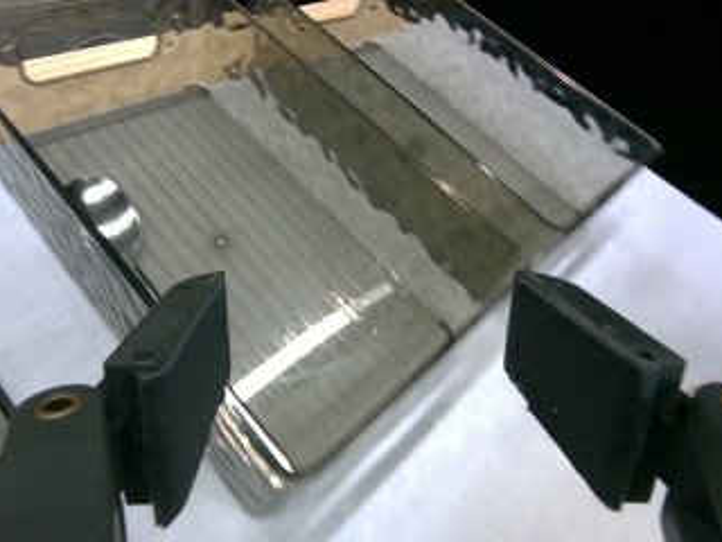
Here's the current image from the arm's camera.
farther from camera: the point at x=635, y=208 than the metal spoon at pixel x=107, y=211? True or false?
true
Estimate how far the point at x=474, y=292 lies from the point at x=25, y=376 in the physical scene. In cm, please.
21.9 cm
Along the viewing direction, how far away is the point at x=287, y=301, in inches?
10.6 in
